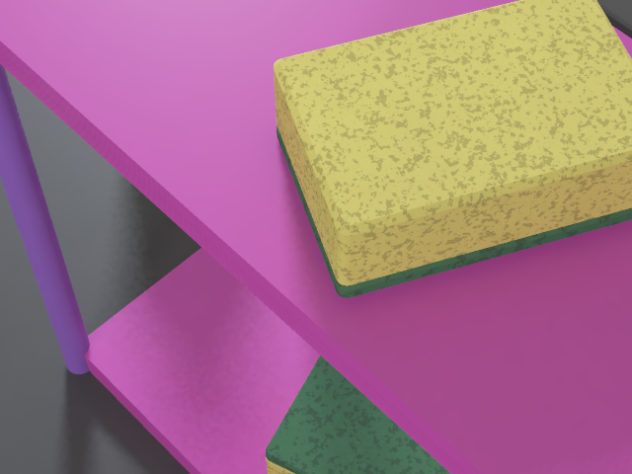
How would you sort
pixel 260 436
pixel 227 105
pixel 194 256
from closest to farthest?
1. pixel 227 105
2. pixel 260 436
3. pixel 194 256

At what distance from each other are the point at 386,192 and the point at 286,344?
296mm

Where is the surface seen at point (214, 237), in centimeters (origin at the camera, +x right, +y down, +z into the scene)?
(-3.1, 0.0, 40.1)

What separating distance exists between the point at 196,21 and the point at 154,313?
244mm

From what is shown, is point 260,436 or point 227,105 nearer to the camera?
point 227,105

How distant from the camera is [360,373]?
0.378 m

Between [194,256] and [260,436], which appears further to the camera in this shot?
[194,256]

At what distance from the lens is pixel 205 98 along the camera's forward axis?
42.7cm

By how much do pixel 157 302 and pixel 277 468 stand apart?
119 millimetres

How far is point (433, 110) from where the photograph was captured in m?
0.378

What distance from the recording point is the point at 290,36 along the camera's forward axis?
44.2cm

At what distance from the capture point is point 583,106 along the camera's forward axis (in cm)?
37.8

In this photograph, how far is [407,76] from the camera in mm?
385

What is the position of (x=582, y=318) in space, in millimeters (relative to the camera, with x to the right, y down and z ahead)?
(77, 24, 381)

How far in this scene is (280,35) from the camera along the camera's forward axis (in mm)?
442

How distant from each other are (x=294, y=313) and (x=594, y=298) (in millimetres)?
88

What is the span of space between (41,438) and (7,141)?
0.193 meters

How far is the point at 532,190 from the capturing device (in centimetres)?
36.7

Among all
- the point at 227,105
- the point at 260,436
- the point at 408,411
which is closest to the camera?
the point at 408,411

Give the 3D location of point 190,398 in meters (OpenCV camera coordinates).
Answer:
(-0.061, 0.078, 0.633)

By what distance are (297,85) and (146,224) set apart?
1.111ft

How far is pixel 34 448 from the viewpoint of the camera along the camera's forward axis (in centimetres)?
63.6
